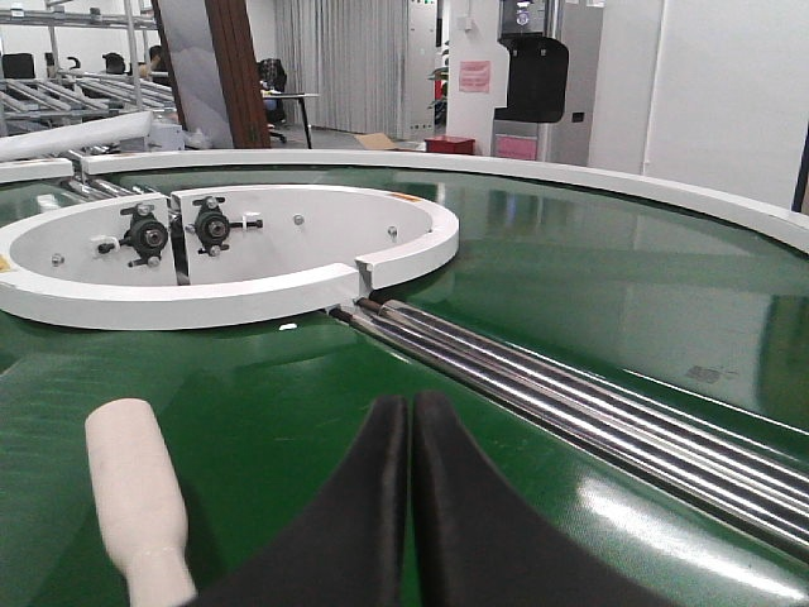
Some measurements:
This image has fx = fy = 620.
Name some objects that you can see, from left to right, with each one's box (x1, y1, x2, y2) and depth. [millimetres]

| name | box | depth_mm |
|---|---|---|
| white bowling pin | [85, 398, 196, 607] | 292 |
| black valve | [99, 204, 168, 267] | 1024 |
| metal rod | [350, 314, 809, 558] | 374 |

